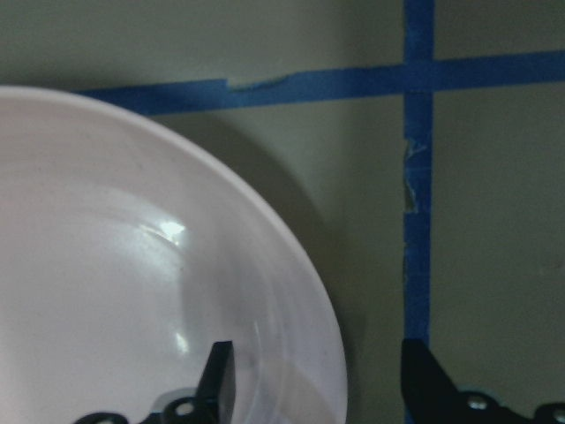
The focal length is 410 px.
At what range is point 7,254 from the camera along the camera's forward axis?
15.5cm

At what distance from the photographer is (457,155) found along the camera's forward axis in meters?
0.148

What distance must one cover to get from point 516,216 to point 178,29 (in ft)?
0.455

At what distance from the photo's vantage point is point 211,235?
15.2cm

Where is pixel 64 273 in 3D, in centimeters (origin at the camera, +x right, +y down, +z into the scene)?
(-8.6, 2.4, 15.8)

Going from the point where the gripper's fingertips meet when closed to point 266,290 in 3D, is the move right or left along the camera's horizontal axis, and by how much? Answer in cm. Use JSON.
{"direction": "left", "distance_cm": 2.0}

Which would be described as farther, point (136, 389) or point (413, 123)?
point (136, 389)

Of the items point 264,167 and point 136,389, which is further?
point 136,389

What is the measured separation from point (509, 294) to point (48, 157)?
18.0 cm

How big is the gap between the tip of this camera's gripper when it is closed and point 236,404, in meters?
0.042

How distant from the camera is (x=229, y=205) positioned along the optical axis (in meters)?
0.146

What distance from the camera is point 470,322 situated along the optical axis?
164 millimetres

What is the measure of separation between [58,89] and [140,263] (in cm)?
6.8

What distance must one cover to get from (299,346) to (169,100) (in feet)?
0.343

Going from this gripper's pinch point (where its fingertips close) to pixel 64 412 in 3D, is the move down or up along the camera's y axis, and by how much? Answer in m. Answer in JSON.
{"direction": "down", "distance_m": 0.027}

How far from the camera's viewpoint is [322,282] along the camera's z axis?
15.9 cm

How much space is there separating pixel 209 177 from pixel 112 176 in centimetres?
3.5

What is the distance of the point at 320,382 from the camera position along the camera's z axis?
0.537ft

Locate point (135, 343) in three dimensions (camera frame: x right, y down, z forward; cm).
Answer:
(-6.1, 5.3, 16.5)

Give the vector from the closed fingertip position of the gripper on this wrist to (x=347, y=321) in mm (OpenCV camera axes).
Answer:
(13, -14, 3)

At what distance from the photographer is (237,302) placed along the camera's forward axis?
6.31 inches

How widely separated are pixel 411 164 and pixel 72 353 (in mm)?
154

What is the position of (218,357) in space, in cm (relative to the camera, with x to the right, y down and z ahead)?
(-2.3, 5.0, 14.0)

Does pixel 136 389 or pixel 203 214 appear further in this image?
pixel 136 389

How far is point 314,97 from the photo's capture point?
14.2 cm
